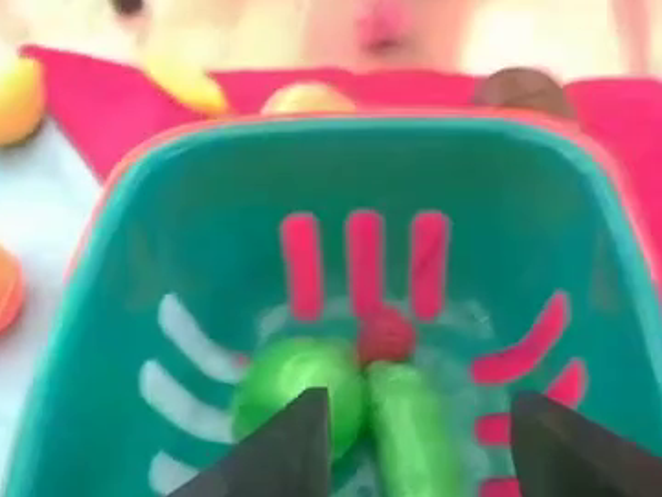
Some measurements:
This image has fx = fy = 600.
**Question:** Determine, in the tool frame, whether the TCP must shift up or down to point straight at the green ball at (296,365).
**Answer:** Down

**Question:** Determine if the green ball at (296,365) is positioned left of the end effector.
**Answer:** Yes

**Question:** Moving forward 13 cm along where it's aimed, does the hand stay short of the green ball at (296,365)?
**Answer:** No

